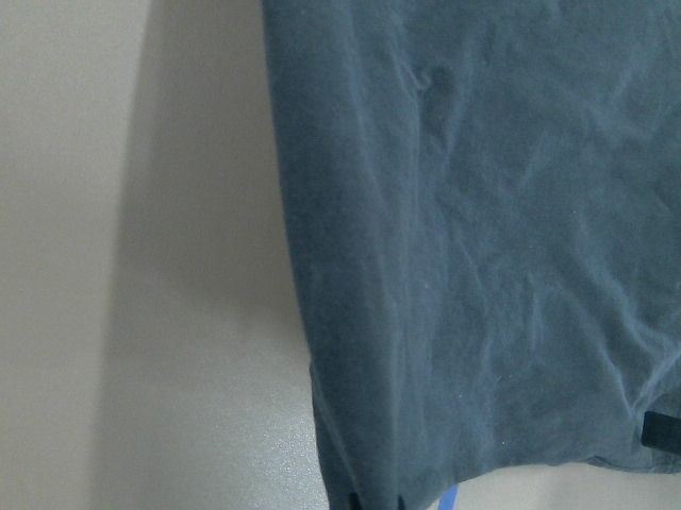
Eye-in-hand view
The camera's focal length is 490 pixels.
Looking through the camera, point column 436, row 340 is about 9.6 in away.
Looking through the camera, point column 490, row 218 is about 10.0 in away.
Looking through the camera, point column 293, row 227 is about 6.7 in away.
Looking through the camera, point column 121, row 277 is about 7.9 in away.
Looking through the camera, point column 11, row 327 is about 7.4 in away.
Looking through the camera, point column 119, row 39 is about 7.6 in away.
